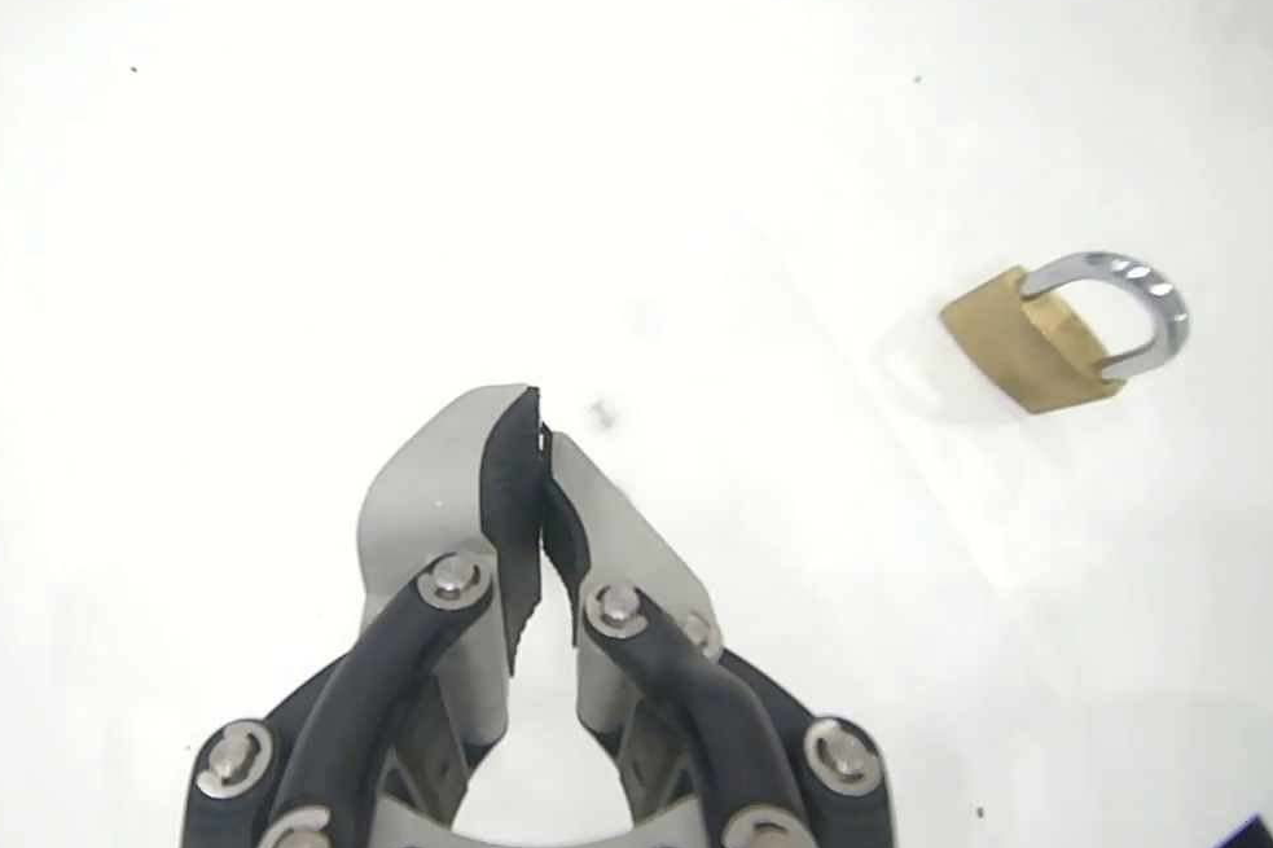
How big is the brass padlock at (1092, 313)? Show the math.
True size ≈ 5.5 cm
Edges: (985, 375), (1161, 275)
Apparent size = √((1161 − 985)² + (375 − 275)²) = 202 px
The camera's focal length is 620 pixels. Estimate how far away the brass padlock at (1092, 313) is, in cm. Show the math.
Distance from the camera = focal length × true size ÷ apparent size = 620 × 5.5 ÷ 202 = 16.9 cm
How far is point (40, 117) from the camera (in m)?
0.21
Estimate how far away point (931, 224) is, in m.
0.20
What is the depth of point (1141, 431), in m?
0.19
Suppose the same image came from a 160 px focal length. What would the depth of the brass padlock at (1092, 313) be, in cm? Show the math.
Distance from the camera = focal length × true size ÷ apparent size = 160 × 5.5 ÷ 202 = 4.4 cm
